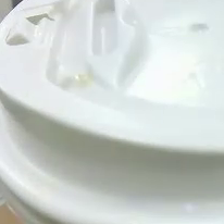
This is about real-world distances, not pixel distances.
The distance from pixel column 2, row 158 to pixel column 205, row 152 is 1.5 in.
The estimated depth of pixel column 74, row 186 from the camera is 2.5 in.
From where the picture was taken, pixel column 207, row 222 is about 2.1 in away.
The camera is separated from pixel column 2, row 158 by 2.8 in.
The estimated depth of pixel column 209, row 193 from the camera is 2.1 in.
